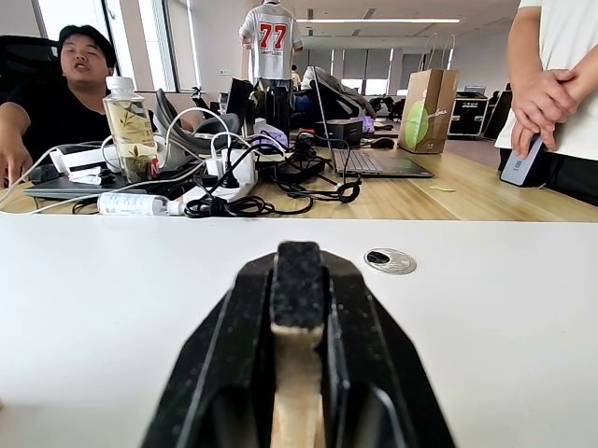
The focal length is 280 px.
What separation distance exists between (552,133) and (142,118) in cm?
80.9

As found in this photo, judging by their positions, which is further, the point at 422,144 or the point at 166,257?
the point at 422,144

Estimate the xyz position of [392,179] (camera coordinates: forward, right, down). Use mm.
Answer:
(729, 240, -158)

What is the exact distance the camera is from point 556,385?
19.4 centimetres

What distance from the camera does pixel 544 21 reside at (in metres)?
0.636

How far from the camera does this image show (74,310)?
0.834 feet

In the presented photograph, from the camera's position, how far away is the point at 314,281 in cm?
7.2

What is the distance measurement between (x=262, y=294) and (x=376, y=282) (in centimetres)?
25.3

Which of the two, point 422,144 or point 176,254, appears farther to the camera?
point 422,144

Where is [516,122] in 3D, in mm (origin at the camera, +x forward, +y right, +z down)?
(635, 485, -265)

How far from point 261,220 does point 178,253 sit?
0.138 metres

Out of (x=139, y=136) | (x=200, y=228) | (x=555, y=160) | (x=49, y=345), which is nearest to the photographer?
(x=49, y=345)

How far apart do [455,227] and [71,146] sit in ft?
2.653

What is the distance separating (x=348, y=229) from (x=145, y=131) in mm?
414

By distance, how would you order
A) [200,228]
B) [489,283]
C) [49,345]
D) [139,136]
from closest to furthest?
1. [49,345]
2. [489,283]
3. [200,228]
4. [139,136]

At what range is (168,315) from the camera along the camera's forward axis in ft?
0.825

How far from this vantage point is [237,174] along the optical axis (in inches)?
21.87

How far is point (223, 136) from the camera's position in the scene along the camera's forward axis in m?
0.570

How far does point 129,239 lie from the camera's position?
38.0 cm

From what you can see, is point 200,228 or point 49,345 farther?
point 200,228

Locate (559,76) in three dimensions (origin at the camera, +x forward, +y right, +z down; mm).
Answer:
(546, 509, -323)

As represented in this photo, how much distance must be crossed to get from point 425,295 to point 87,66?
4.569 feet

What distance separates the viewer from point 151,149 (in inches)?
21.38
